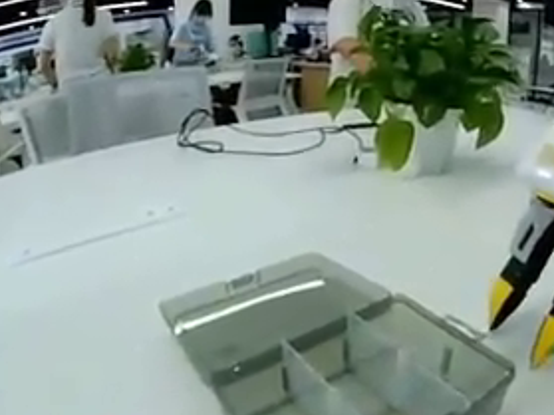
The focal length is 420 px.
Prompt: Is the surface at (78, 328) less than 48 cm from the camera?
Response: yep

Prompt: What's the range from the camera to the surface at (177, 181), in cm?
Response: 76.8 cm

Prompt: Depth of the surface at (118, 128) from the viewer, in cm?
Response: 117.3 cm

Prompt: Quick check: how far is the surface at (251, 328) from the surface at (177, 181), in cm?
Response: 50.1 cm

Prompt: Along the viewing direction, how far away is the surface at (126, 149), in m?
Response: 1.072 m

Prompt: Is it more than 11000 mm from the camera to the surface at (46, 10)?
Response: nope

